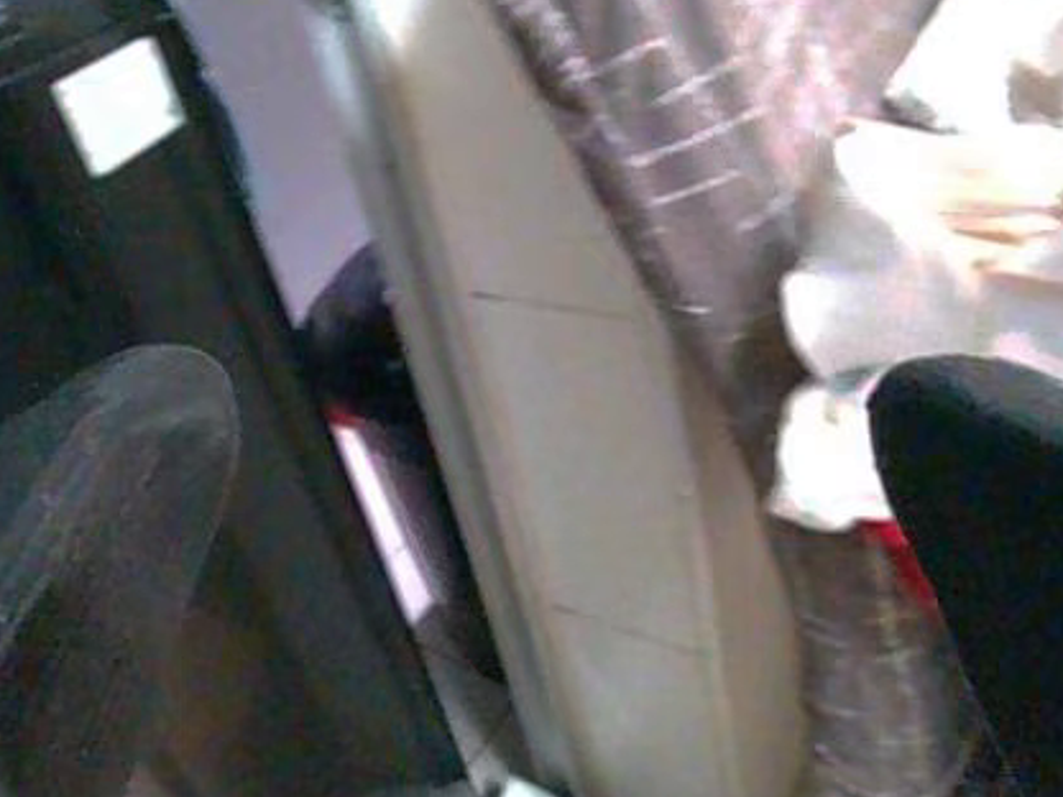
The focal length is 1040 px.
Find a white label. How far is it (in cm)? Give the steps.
Location: (118, 100)
Edges: (100, 62), (143, 148)
Span in the image = √((143 - 100)² + (148 - 62)²) = 96 px
Real span ≈ 4.7 cm
Depth = focal length · real span / span in the image = 1040 · 4.7 / 96 = 50.9 cm
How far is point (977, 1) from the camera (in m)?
0.461
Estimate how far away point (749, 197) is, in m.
0.346
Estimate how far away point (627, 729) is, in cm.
84.3
